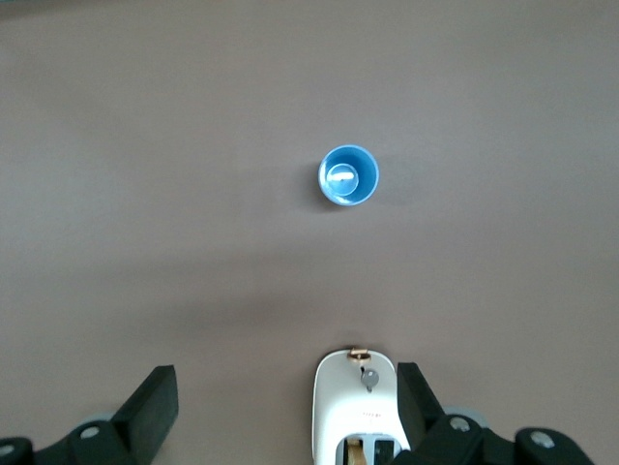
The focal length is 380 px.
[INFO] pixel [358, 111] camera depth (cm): 61.4
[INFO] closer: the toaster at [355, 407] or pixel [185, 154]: toaster at [355, 407]
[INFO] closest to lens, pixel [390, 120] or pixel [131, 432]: pixel [131, 432]
